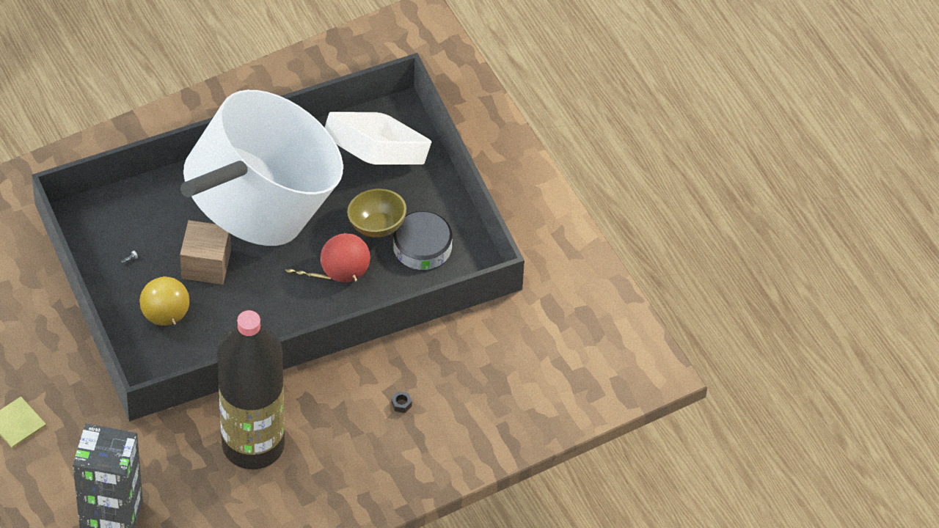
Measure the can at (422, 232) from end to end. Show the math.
True size ~ 8.8 cm
Endpoints: (422, 211), (422, 269)
Size in the image = 269 - 211 = 58 px
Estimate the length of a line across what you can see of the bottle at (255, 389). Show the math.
True size ~ 8.6 cm
Endpoints: (219, 390), (283, 389)
Size in the image = sqrt((283 - 219)**2 + (390 - 389)**2) = 64 px
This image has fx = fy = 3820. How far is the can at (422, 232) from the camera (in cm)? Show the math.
Depth = focal length * true size / size in the image = 3820 * 8.8 / 58 = 579.6 cm
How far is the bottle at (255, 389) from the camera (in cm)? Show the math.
Depth = focal length * true size / size in the image = 3820 * 8.6 / 64 = 513.3 cm
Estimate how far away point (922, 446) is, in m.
6.127
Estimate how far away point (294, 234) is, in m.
5.482
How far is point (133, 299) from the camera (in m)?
5.467
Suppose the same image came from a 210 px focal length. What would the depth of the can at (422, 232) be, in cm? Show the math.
Depth = focal length * true size / size in the image = 210 * 8.8 / 58 = 31.9 cm
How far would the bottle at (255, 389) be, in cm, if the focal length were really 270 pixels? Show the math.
Depth = focal length * true size / size in the image = 270 * 8.6 / 64 = 36.3 cm
